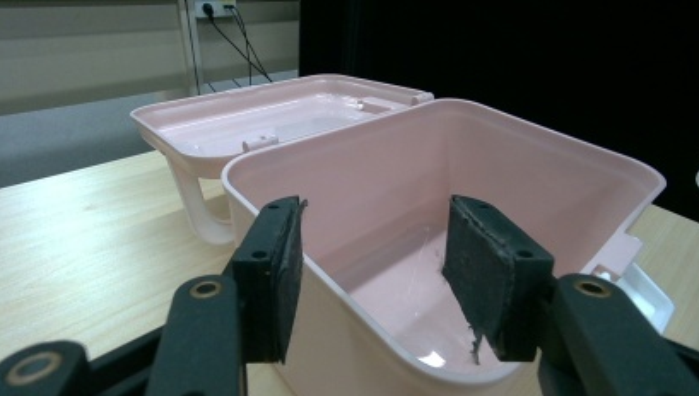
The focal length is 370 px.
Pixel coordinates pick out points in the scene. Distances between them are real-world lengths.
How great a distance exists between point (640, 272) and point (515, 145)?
0.429 feet

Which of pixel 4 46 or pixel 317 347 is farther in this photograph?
pixel 4 46

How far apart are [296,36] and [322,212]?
1.60 m

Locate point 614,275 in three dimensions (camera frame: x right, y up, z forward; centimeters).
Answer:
(10.6, -3.1, 14.8)

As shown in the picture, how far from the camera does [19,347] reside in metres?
0.23

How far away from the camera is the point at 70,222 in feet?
1.06

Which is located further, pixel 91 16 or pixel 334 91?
pixel 91 16

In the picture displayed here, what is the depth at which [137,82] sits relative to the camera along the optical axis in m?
1.36

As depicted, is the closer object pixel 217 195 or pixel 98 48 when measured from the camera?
pixel 217 195

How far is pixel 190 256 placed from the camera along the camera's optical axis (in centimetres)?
30.5

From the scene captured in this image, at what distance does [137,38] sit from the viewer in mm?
1297

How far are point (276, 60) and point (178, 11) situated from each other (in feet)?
1.41

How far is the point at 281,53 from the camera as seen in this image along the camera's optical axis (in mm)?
1645

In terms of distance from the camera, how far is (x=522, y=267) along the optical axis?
0.229 feet

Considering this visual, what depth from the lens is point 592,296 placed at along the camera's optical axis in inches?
2.46

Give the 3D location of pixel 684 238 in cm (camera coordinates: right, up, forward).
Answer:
(34.0, -4.1, 37.8)

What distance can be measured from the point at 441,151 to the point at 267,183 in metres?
0.17
